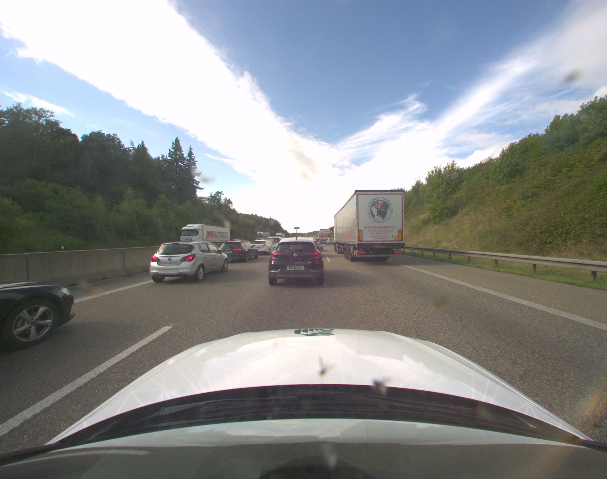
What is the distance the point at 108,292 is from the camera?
7.36 metres

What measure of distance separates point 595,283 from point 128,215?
5156cm

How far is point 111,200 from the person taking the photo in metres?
64.6

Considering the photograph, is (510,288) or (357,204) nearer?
(510,288)

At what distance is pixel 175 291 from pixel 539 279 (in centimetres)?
1237

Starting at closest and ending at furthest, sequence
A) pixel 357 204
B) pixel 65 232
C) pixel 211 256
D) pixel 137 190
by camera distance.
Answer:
pixel 211 256 → pixel 357 204 → pixel 65 232 → pixel 137 190

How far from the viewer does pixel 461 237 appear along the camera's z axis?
21559mm

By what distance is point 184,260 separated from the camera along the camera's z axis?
27.9 ft

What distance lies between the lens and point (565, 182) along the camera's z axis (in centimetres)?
1688

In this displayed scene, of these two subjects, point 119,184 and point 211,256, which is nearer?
point 211,256

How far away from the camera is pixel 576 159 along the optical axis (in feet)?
60.1

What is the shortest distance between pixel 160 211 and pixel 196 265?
52543 mm

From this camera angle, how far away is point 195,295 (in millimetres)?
6679

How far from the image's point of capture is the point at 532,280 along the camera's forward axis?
7.76m

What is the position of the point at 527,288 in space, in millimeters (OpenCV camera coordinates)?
(6381, 1372, 6719)

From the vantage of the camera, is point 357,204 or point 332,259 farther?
point 332,259

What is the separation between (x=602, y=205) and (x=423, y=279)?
35.0 ft

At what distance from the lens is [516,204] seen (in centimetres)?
1923

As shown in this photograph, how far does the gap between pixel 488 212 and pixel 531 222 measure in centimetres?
1065

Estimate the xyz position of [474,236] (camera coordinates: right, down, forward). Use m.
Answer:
(14.33, -0.27, 19.82)

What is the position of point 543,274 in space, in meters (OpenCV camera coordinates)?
(9.27, 1.34, 9.10)

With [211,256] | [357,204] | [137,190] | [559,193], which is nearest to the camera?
[211,256]

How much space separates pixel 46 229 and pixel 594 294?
45642 millimetres
